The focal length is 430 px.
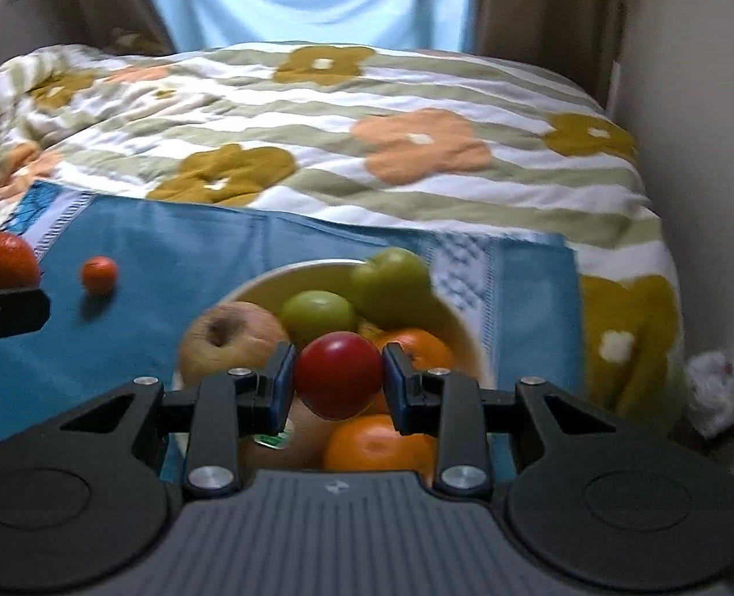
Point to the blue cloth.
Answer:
(192, 254)

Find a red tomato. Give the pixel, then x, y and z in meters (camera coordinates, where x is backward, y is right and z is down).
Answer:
(339, 381), at (-0.122, -0.008, 0.024)

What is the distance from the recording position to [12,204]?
0.732m

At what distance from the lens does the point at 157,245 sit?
0.381 m

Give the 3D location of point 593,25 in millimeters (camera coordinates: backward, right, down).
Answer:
(-1013, 739, -826)

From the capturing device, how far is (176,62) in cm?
111.6

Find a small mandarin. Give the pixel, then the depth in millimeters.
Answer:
(99, 274), 325 millimeters

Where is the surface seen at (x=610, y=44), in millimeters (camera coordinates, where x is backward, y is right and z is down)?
(-997, 773, -747)

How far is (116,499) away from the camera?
0.157 feet

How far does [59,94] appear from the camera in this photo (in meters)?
0.961

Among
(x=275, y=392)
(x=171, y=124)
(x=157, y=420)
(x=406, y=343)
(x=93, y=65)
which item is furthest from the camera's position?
(x=93, y=65)

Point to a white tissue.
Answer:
[720,381]

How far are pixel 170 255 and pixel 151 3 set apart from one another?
1571mm

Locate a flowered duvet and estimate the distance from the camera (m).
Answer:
(330, 127), 0.841 m

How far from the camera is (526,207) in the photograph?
27.08 inches

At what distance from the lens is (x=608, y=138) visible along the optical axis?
80.3cm

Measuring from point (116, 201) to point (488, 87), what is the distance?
35.33 inches

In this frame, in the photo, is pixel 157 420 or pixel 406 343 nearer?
pixel 157 420

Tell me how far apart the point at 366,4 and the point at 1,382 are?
1.526 meters

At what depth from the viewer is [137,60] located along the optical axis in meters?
1.151

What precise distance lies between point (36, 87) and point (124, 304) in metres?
1.182

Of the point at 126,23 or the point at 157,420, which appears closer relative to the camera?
the point at 157,420

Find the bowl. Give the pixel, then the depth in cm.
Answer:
[462, 340], 28.0 cm
